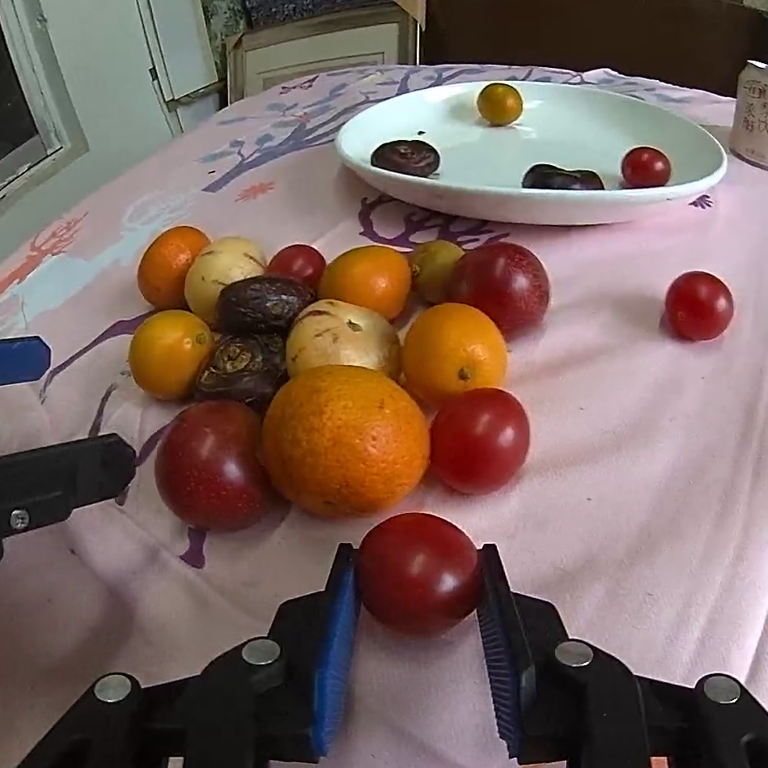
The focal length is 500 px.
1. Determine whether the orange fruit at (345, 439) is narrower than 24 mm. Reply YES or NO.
NO
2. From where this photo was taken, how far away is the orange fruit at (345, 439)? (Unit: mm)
It's roughly 121 mm from the lens.
